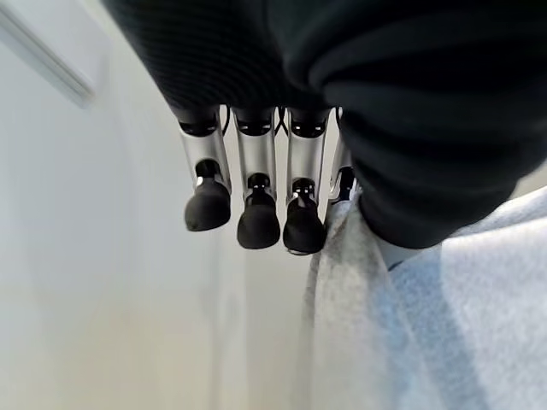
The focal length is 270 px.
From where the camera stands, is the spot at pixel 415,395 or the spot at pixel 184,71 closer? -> spot at pixel 184,71
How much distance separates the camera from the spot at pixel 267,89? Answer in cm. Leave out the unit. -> 8.0
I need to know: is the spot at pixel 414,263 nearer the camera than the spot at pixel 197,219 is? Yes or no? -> no
